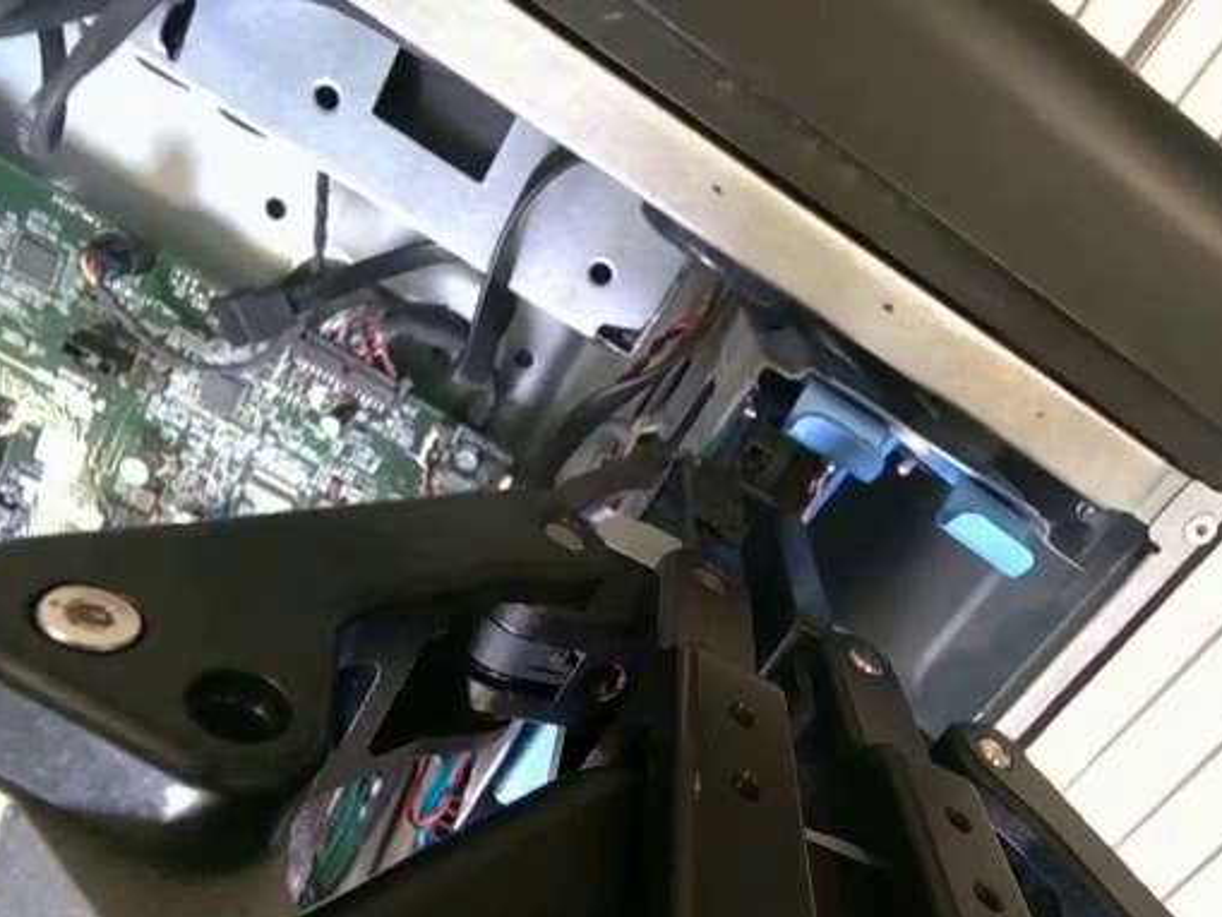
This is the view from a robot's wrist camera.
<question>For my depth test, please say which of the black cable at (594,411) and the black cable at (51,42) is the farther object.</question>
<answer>black cable at (594,411)</answer>
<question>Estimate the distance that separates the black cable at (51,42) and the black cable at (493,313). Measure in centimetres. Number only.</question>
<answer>8.4</answer>
